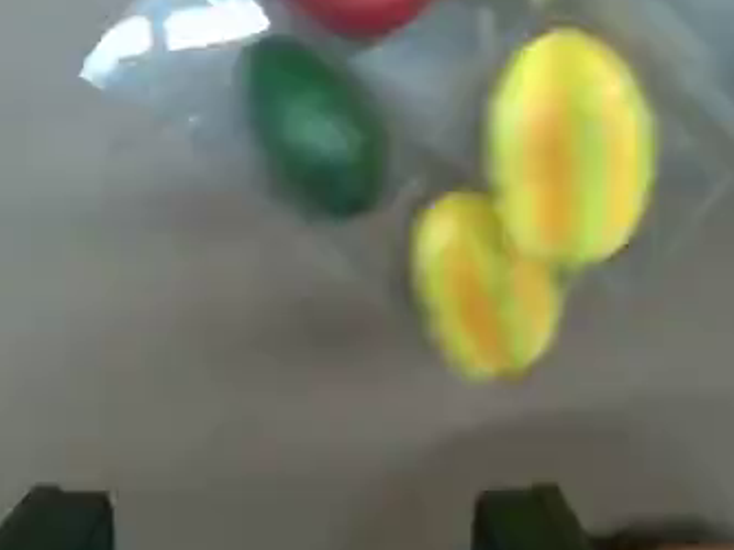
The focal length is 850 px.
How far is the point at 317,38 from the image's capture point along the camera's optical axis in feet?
1.549

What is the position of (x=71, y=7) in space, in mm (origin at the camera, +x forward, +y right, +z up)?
(452, -161, 145)

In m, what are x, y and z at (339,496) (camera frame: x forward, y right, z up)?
(0.540, -0.018, -0.138)

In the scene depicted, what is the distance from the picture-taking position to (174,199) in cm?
48.3

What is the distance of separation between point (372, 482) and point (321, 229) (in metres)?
0.165

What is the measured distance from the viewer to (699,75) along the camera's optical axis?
36.7 centimetres

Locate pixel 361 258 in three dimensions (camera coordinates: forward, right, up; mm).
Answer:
(507, -4, 10)

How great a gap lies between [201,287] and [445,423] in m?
0.174

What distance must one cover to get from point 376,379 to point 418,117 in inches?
6.33

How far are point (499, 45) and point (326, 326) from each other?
0.640ft

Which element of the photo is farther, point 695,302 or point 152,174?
point 695,302

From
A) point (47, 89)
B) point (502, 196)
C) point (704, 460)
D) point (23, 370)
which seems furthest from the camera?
point (704, 460)

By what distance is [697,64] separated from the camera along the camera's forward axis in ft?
1.201

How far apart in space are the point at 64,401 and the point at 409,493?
0.220 m

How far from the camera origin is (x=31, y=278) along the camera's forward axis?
48.1 cm

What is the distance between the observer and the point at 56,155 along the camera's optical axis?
0.468 m

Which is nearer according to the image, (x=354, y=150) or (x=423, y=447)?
(x=354, y=150)

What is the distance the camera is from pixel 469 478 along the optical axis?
551 mm

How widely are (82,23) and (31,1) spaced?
2.8 centimetres

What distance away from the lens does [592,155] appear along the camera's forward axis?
0.358m

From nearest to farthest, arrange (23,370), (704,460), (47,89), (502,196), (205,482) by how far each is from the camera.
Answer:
(502,196) → (47,89) → (23,370) → (205,482) → (704,460)

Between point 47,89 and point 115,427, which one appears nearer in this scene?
point 47,89

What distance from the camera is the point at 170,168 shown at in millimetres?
479
